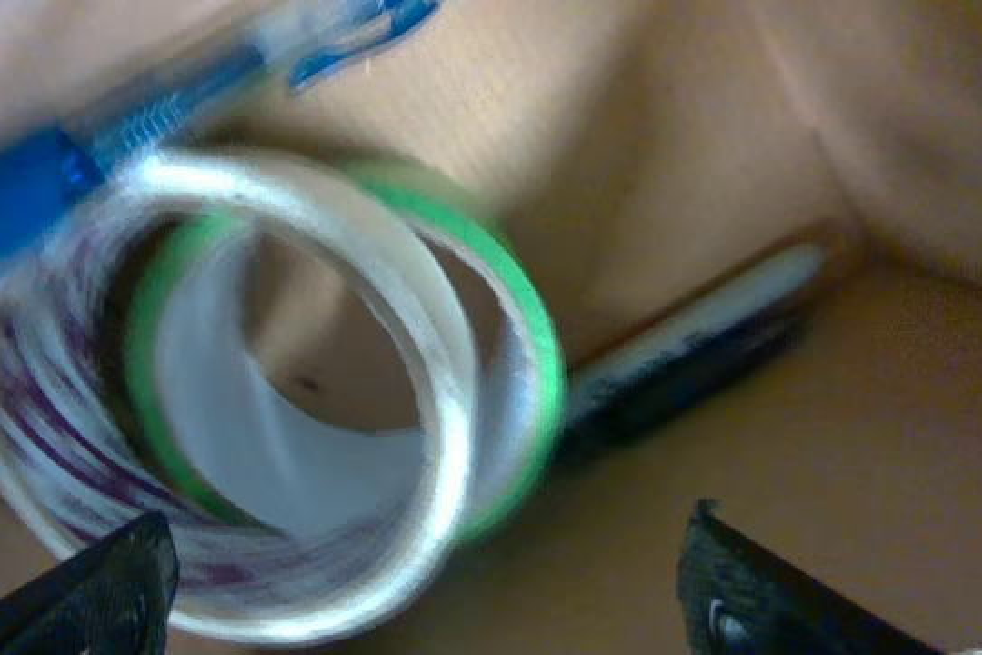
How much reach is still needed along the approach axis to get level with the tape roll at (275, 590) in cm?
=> 1.4cm
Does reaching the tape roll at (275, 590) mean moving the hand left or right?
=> left
